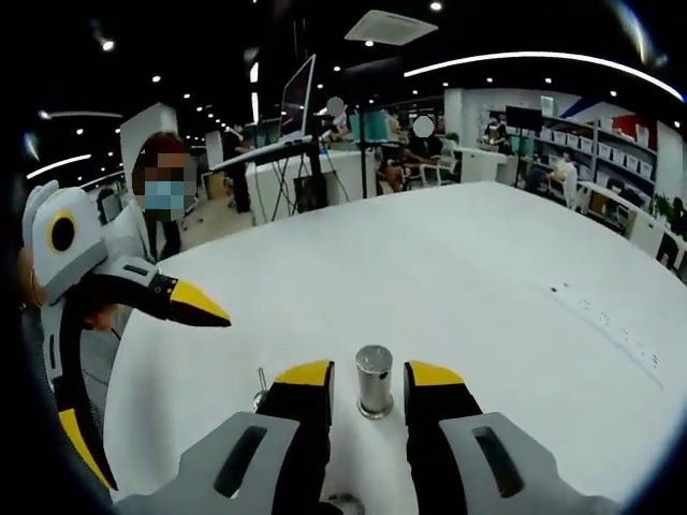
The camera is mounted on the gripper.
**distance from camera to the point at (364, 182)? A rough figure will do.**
Approx. 1.8 m

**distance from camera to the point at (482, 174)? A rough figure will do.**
Approx. 2.7 m

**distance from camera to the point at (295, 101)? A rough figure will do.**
Approx. 0.5 m

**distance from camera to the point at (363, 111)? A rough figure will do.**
Approx. 1.5 m

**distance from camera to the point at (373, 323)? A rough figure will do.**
Approx. 0.2 m

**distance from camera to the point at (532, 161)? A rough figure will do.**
Approx. 3.2 m

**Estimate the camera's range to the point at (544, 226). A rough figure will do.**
Approx. 0.4 m

